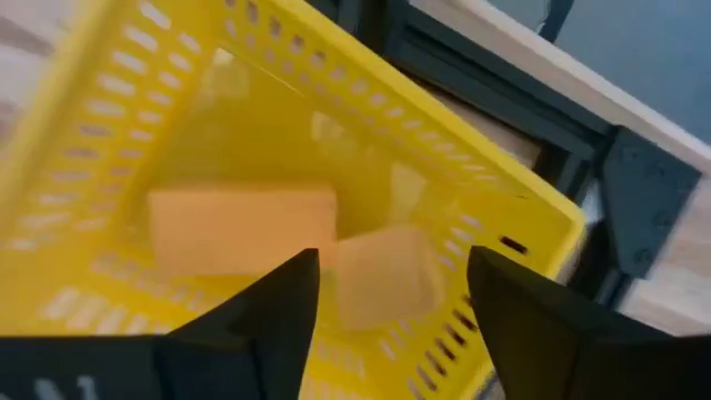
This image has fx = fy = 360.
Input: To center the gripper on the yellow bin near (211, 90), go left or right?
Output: left
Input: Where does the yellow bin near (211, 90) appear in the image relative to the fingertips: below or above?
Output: above
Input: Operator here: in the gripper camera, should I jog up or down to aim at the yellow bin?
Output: up
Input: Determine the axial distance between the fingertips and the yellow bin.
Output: approx. 43 millimeters
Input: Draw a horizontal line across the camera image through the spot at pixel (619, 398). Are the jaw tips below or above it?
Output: above
